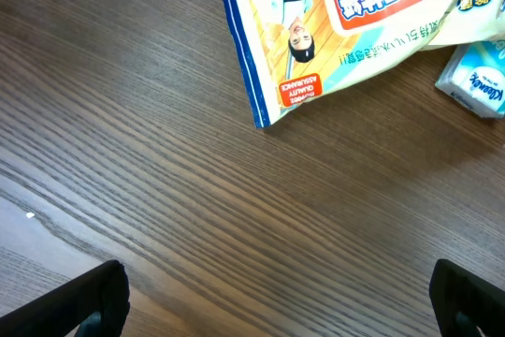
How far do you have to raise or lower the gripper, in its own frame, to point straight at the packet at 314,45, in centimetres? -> 5.7 up
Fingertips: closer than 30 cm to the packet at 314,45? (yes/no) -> yes
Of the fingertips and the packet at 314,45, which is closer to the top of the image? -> the packet at 314,45
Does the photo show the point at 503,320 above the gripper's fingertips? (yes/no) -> no
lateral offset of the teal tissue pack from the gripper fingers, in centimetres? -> 15.6 to the right
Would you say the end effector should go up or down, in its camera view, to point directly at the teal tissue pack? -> up
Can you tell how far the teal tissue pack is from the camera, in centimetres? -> 22.2
